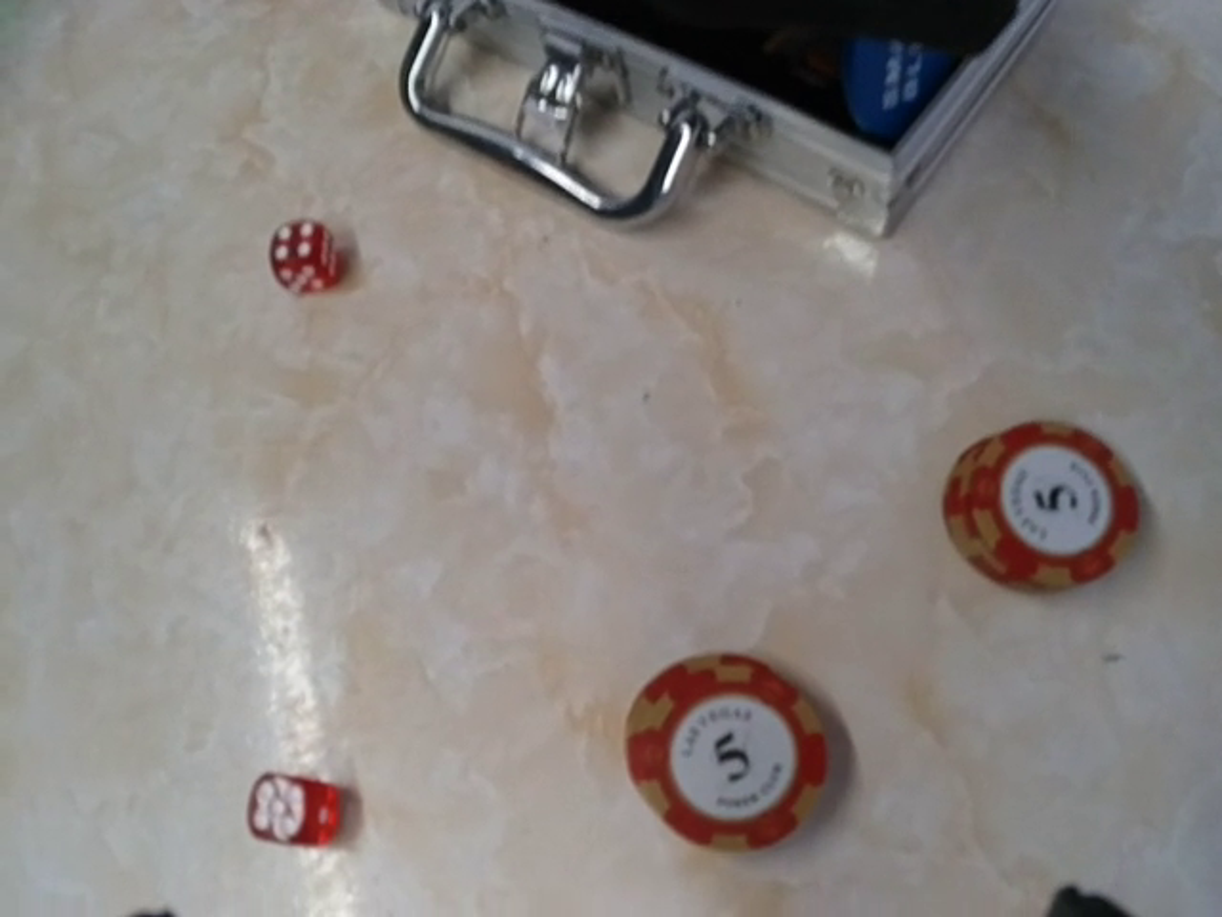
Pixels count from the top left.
**Question:** What is the longest dimension of the red die at column 291, row 810?
A: 4.5 cm B: 2.1 cm
**Answer:** B: 2.1 cm

**Question:** Please work out how wide the red-and-white chip at column 728, row 746 is.
A: 4.4 cm B: 6.5 cm C: 9.6 cm
**Answer:** A: 4.4 cm

**Question:** Give me the range from the camera to the red die at column 291, row 810.
A: 20.4 cm B: 10.4 cm C: 79.0 cm D: 40.2 cm
**Answer:** A: 20.4 cm

**Question:** How far are the red die at column 291, row 810 and the red-and-white chip at column 728, row 746 from each other?
A: 9.8 cm B: 5.9 cm
**Answer:** A: 9.8 cm

**Question:** camera to the red-and-white chip at column 728, row 746 distance pls
A: 13.4 cm B: 30.2 cm C: 20.1 cm D: 8.9 cm
**Answer:** C: 20.1 cm

